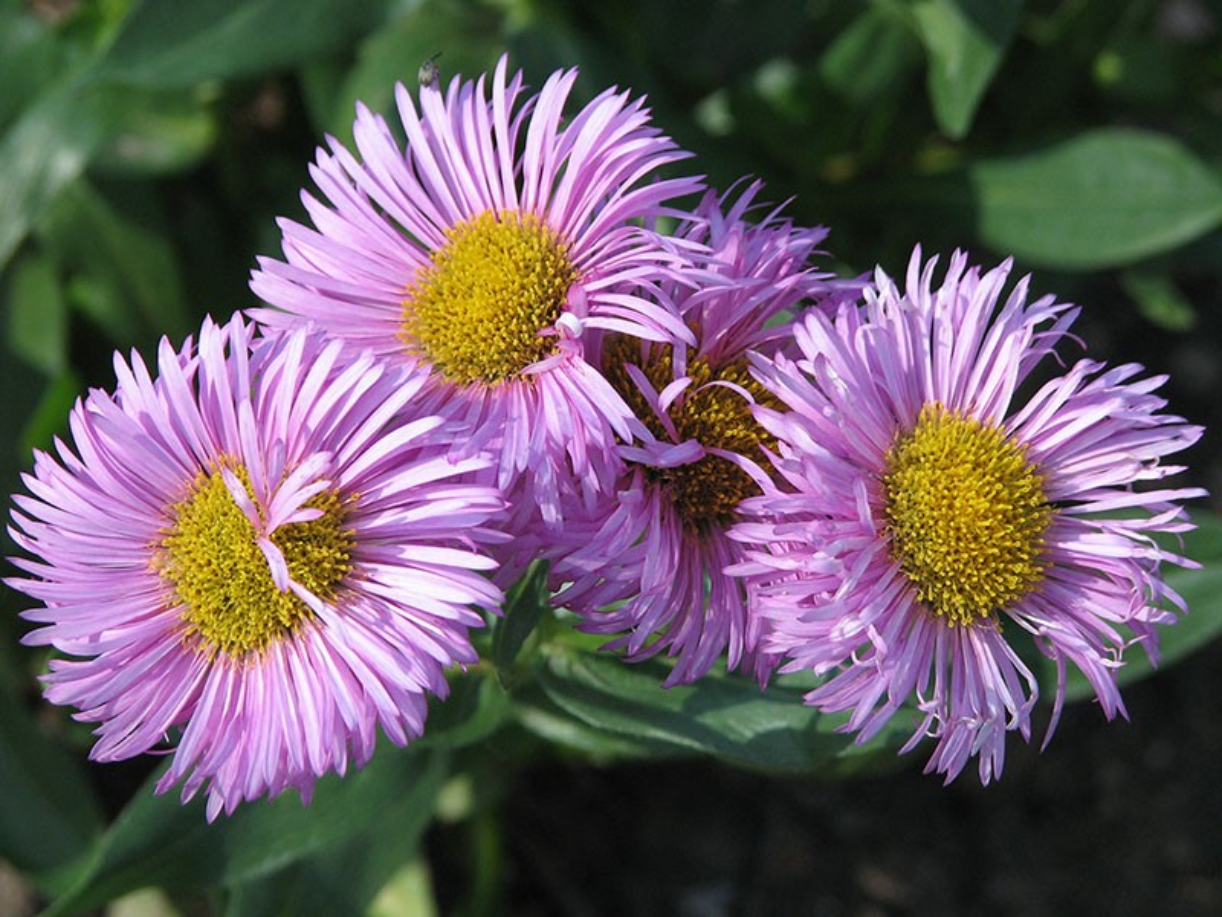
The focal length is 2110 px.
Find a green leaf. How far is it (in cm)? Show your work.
Location: (709, 714)
Opposite edges: (538, 674), (889, 757)
Apparent span = sqrt((889 - 538)^2 + (757 - 674)^2) = 361 px
Real span ≈ 3.3 cm
Depth = focal length * real span / apparent span = 2110 * 3.3 / 361 = 19.3 cm
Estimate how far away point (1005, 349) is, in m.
0.18
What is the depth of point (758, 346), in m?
0.18
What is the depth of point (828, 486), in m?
0.17
